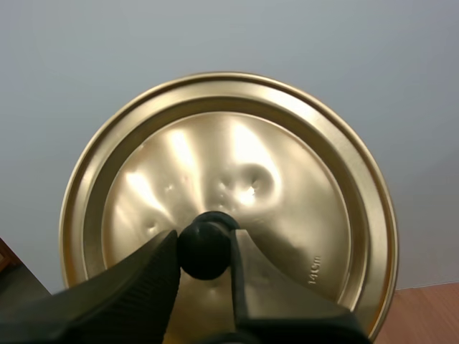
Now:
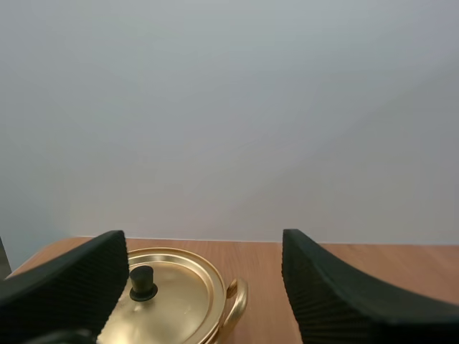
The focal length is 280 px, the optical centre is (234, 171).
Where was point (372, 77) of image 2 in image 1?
[398, 163]
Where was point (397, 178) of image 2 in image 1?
[434, 237]
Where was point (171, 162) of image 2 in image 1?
hidden
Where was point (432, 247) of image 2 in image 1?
out of view
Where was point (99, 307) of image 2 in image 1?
on the gripper
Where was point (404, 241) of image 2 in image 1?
[448, 281]
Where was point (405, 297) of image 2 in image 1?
on the gripper
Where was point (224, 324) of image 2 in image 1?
out of view
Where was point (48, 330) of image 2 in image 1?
on the gripper
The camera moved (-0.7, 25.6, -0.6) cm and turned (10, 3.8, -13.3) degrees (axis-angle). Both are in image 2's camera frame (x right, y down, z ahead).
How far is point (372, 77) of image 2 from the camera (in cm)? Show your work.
Match in image 1: (398, 163)
Lens distortion: small
Corrected for the turn = (398, 163) rotated by (-10, -3.8, 13.3) degrees = (369, 247)
Parallax in y = 247 - 77 = 170 px
Pixels from centre = 247 - 171 = 76 px
Depth = (focal length * move down - pixels from centre * move ahead) / parallax = (280 * 25.6 - 76 * (-0.6)) / 170 = (7168 - (-45.6)) / 170 = 7213.6 / 170 = 42.4 cm
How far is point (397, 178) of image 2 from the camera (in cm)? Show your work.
Match in image 1: (434, 237)
Lens distortion: small
Corrected for the turn = (434, 237) rotated by (-10, -3.8, 13.3) degrees = (394, 332)
Parallax in y = 332 - 178 = 154 px
Pixels from centre = 332 - 171 = 161 px
Depth = (focal length * move down - pixels from centre * move ahead) / parallax = (280 * 25.6 - 161 * (-0.6)) / 154 = (7168 - (-96.6)) / 154 = 7264.6 / 154 = 47.2 cm
